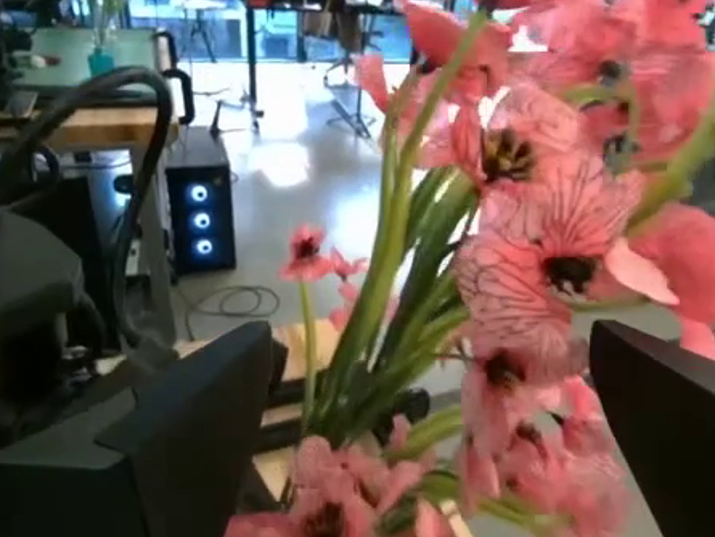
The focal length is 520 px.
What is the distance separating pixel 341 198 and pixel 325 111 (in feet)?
4.687

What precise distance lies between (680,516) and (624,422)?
1.8 cm

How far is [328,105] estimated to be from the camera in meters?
4.113

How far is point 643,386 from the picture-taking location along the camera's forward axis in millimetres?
85

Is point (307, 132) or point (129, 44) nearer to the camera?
point (129, 44)

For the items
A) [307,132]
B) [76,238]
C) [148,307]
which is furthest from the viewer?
[307,132]

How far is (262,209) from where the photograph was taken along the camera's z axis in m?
2.667

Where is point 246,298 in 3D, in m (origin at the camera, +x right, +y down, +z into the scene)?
(-0.424, 0.113, 2.058)

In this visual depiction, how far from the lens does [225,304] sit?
202.2 centimetres

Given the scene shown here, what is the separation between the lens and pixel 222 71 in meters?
3.756

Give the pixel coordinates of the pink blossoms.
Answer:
(558,264)

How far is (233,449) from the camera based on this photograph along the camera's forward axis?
88 mm

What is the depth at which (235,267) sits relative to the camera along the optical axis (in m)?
2.220

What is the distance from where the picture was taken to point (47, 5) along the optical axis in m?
1.877

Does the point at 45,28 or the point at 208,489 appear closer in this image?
the point at 208,489

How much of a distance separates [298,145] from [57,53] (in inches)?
74.75

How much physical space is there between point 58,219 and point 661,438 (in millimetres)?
1534

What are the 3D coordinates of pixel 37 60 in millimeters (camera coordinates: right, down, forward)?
(-889, -581, 1497)
